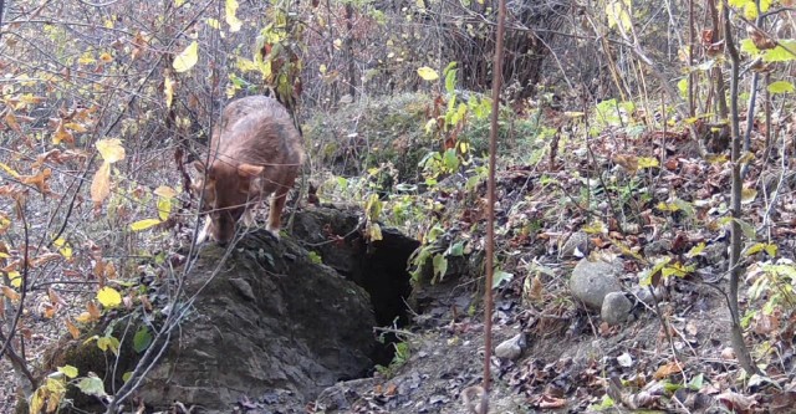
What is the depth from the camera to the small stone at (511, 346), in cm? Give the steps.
Edge pixels: (494, 354), (525, 338)
Physical size parallel to the image plane: about 22.0 cm
Size in the image = sqrt((525 - 494)^2 + (354 - 338)^2) = 35 px
Focal length: about 880 px
Distance = focal length * physical size / size in the image = 880 * 22.0 / 35 = 553.1 cm
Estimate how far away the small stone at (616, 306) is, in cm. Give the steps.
Edge pixels: (615, 291), (615, 324)
Physical size parallel to the image plane: about 19.3 cm
Size in the image = 324 - 291 = 33 px
Distance = focal length * physical size / size in the image = 880 * 19.3 / 33 = 514.7 cm
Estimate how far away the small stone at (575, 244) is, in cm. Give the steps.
Edge pixels: (560, 249), (587, 249)
Physical size parallel to the image plane: about 18.2 cm
Size in the image = 587 - 560 = 27 px
Distance = focal length * physical size / size in the image = 880 * 18.2 / 27 = 593.2 cm
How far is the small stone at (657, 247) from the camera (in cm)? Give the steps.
Edge pixels: (643, 250), (671, 245)
Physical size parallel to the image plane: about 17.8 cm
Size in the image = sqrt((671 - 643)^2 + (250 - 245)^2) = 28 px
Distance = focal length * physical size / size in the image = 880 * 17.8 / 28 = 559.4 cm
